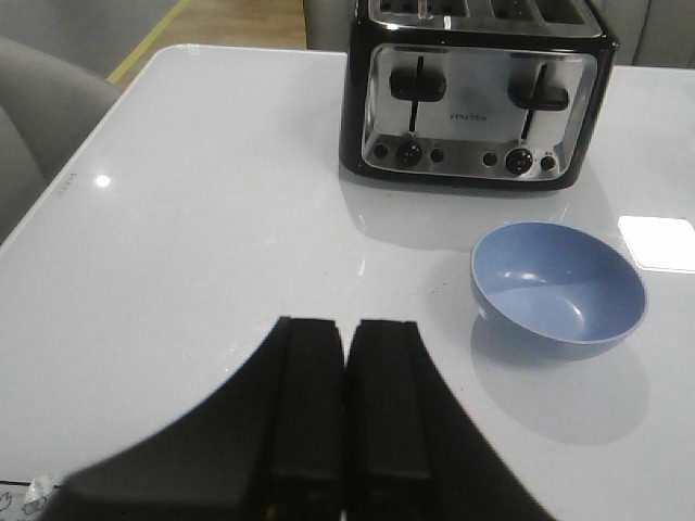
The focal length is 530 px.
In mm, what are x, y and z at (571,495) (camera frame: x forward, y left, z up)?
(354, -147, -171)

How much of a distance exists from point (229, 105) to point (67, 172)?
8.98 inches

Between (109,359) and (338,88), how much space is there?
0.514 m

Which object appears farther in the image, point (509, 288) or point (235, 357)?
point (509, 288)

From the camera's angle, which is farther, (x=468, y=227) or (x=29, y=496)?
(x=468, y=227)

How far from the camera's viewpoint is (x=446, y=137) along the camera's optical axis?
0.563 metres

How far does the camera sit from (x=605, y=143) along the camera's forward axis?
694mm

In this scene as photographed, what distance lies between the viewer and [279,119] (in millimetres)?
716

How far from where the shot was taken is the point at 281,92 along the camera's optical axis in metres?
0.775

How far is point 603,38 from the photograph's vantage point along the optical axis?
49.5cm

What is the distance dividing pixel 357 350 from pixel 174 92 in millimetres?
741

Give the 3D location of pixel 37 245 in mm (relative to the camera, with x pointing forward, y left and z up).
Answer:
(520, 301, -9)

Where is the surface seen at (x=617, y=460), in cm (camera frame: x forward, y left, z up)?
(37.2, -18.6, -15.6)

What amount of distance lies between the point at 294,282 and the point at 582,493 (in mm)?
276

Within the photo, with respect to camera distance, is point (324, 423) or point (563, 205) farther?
point (563, 205)

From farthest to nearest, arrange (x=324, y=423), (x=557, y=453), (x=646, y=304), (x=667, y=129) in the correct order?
(x=667, y=129), (x=646, y=304), (x=557, y=453), (x=324, y=423)

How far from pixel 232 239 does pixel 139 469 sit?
1.571 ft

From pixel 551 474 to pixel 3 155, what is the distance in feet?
2.303

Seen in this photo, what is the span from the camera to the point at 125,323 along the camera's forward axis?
45.1 cm

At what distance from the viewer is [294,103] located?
29.57 inches

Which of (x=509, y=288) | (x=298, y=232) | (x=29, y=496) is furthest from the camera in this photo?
(x=298, y=232)

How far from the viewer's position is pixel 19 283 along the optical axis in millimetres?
482

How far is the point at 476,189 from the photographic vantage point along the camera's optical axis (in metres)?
0.608
